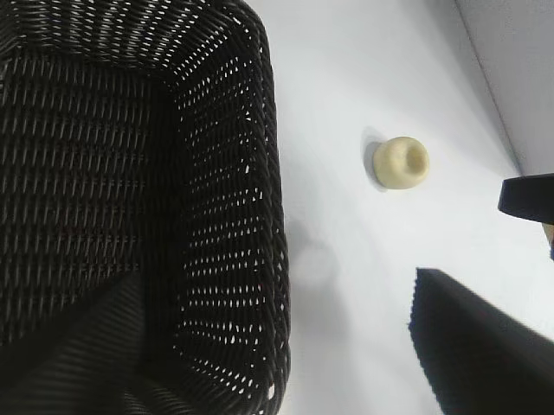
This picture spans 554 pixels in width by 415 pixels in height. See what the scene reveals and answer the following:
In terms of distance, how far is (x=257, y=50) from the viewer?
32.3 centimetres

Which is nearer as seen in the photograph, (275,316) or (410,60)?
(275,316)

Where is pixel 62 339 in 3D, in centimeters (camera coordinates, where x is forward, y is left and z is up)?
(8.3, 4.1, -2.6)

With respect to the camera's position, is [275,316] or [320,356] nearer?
[275,316]

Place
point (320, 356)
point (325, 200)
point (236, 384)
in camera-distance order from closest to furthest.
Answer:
point (236, 384)
point (320, 356)
point (325, 200)

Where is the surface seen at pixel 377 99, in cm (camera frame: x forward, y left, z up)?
(58.1, -12.4, 12.6)

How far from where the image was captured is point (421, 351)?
4.64 inches

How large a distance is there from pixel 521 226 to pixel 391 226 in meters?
0.29

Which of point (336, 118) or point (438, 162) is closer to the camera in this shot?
point (336, 118)

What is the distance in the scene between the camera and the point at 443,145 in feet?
2.09

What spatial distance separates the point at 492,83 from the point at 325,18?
0.31 metres

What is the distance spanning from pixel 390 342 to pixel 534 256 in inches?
13.69

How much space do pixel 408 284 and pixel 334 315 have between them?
0.12 meters

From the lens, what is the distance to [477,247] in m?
0.60

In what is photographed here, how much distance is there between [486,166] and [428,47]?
7.98 inches

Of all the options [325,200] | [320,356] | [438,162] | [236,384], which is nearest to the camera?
[236,384]

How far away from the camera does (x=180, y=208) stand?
1.182 ft

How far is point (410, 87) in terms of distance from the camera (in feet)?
2.08

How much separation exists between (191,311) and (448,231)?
37.9 cm

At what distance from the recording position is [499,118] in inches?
29.51

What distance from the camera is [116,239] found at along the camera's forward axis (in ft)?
1.09

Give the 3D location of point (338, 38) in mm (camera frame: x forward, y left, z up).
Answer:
(572, -71, 202)

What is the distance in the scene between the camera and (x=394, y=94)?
23.83 inches
